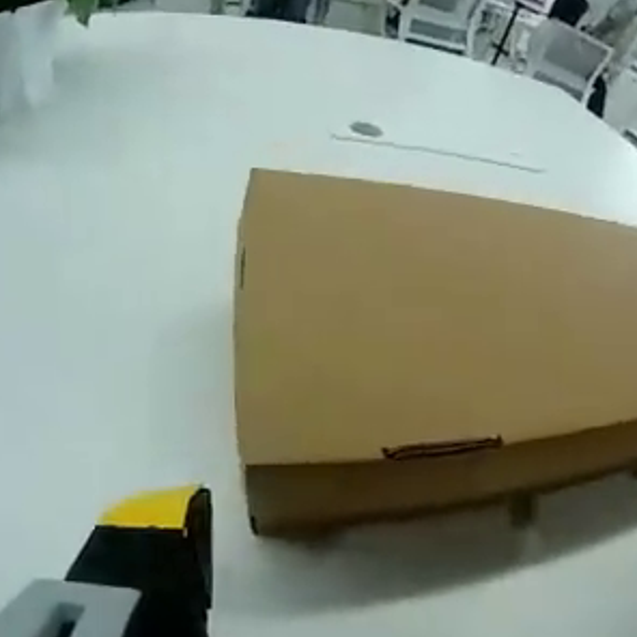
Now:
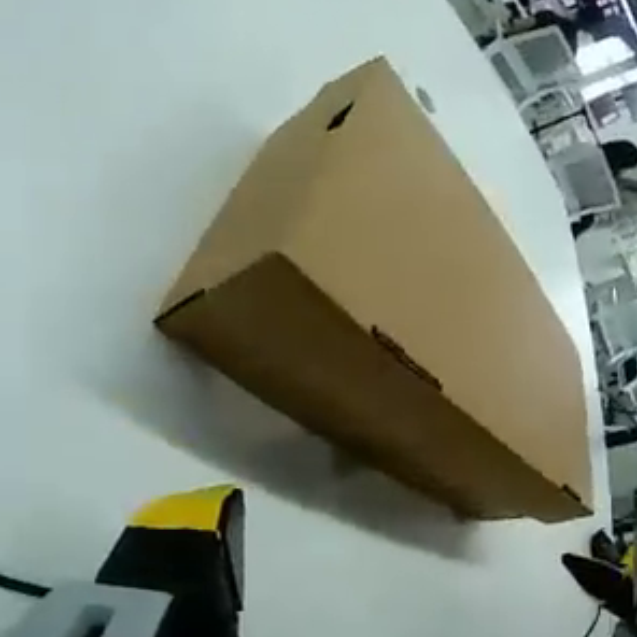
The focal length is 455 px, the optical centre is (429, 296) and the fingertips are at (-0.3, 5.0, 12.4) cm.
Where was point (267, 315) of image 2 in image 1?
[298, 498]
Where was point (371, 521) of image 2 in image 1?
[576, 539]
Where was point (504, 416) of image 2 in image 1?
[608, 386]
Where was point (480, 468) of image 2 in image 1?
[617, 443]
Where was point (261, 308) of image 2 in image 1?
[286, 498]
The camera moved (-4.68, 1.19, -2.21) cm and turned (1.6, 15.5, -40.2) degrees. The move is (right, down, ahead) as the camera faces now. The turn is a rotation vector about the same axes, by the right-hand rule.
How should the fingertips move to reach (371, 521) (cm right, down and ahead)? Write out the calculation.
Match in image 1: (576, 539)
Lens distortion: large, but it mostly cancels out here
Without the rotation = (576, 539) rotated by (-1.6, -15.5, 40.2) degrees = (263, 552)
Shift in x = 263 - 371 = -108 px
Pixels from centre = 263 - 429 = -166 px
Depth = (focal length × move right - pixels from centre × move ahead) / shift = (455 × (-4.68) - (-166) × (-2.21)) / (-108) = (-2129.4 - 366.86) / (-108) = -2496.26 / (-108) = 23.1 cm
Right of the camera ≈ -3.3 cm
Down from the camera ≈ 12.6 cm
Offset = (right, down, depth) - fingertips = (-3.3, 12.6, 23.1) - (-0.3, 5.0, 12.4) = (-3.0, 7.6, 10.7) cm
If I closed now, would that point be between the fingertips? no
